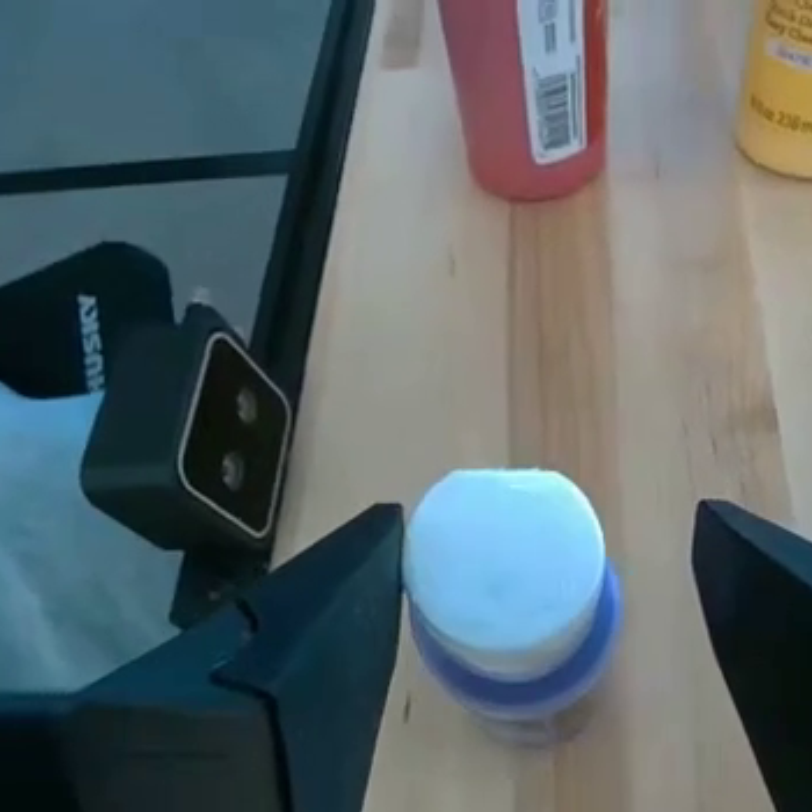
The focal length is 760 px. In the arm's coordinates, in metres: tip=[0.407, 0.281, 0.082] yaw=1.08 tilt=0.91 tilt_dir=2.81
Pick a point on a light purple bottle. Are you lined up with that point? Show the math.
Light purple bottle: at (511, 602)
Where the gripper would land if lowered straight down: (569, 536)
Error right in the picture: about -0.006 m
Error up in the picture: about -0.011 m
Picture right, in the arm's axes = (cos(yaw), sin(yaw)) = (cos(1.08), sin(1.08)) = (0.471, 0.882)
Picture up, in the arm's axes = (-sin(yaw), cos(yaw)) = (-0.882, 0.471)
Move = error right * picture right + error up * picture up = -0.006 * (0.471, 0.882) + (-0.011) * (-0.882, 0.471) = (0.007, -0.010) m
Goal = tip + move = (0.407, 0.281) + (0.007, -0.010) = (0.414, 0.271) m
Length of the move = sqrt(0.007^2 + (-0.010)^2) = 0.012 m
Lined up (within 0.02 m)? 0.012 < 0.02, so yes
